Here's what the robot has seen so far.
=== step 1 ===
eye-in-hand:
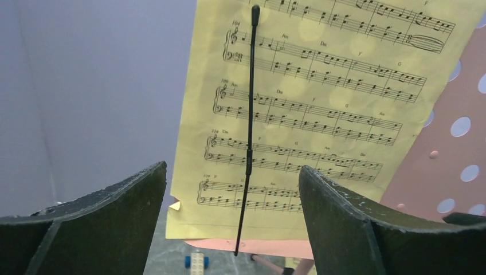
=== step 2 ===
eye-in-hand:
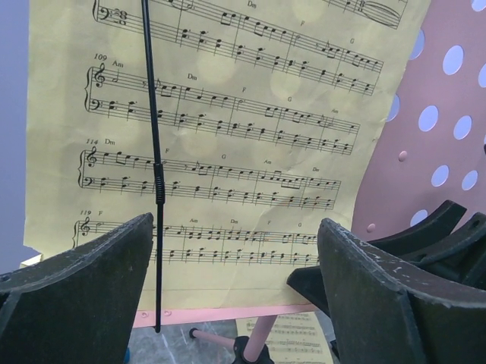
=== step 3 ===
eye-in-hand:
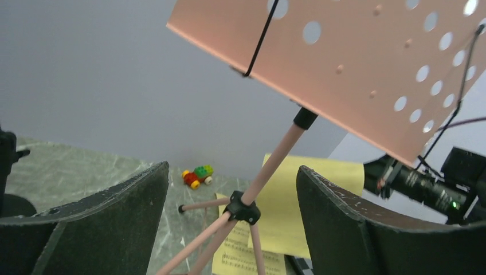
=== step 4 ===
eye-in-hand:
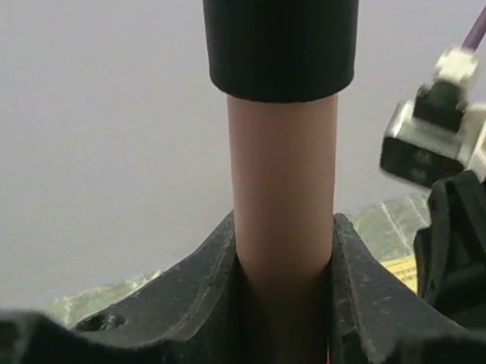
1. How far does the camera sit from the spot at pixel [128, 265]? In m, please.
0.68
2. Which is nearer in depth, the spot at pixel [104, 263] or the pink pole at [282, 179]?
pink pole at [282, 179]
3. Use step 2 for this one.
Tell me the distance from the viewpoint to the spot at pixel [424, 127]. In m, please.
0.25
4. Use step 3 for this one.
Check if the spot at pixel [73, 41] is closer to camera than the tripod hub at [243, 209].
no
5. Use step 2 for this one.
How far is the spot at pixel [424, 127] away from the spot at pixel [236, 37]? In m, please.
0.17
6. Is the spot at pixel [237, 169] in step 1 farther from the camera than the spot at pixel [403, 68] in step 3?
no
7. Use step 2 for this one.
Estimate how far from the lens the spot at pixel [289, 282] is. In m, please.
0.22
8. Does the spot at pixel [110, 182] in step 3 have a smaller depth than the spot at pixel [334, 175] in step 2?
no
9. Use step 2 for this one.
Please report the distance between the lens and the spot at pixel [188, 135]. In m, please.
0.18
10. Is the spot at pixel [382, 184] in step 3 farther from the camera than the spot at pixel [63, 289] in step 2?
yes
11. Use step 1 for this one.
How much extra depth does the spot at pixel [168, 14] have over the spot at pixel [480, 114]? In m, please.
0.31
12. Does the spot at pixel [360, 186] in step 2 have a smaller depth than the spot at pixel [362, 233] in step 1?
no
